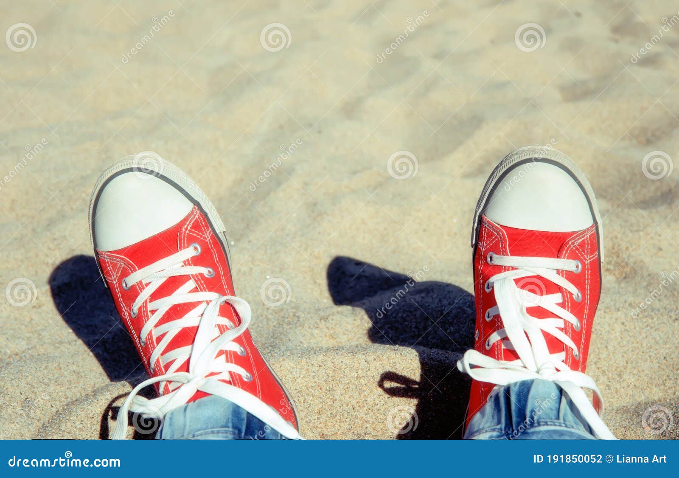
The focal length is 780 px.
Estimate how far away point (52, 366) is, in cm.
59.6
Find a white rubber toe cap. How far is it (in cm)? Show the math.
Pixel: (539, 200)
Edge pixels: (490, 195), (588, 206)
Span in the image = sqrt((588 - 490)^2 + (206 - 195)^2) = 99 px
Real span: about 7.8 cm
Distance from the camera = focal length * real span / span in the image = 780 * 7.8 / 99 = 61.5 cm
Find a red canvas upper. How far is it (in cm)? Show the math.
Pixel: (204, 284)
Edge pixels: (137, 243), (296, 426)
Span in the image = sqrt((296 - 137)^2 + (426 - 243)^2) = 242 px
Real span: about 19.2 cm
Distance from the camera = focal length * real span / span in the image = 780 * 19.2 / 242 = 61.9 cm
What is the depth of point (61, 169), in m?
0.76
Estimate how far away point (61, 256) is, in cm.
69.6
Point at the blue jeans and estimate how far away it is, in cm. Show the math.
Pixel: (485, 424)
Edge pixels: (163, 424), (577, 414)
Span in the image = sqrt((577 - 163)^2 + (424 - 414)^2) = 414 px
Real span: about 26.5 cm
Distance from the camera = focal length * real span / span in the image = 780 * 26.5 / 414 = 49.9 cm
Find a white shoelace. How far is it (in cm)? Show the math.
Pixel: (195, 350)
Edge pixels: (159, 260), (288, 437)
Span in the image = sqrt((288 - 159)^2 + (437 - 260)^2) = 219 px
Real span: about 15.5 cm
Distance from the camera = focal length * real span / span in the image = 780 * 15.5 / 219 = 55.2 cm
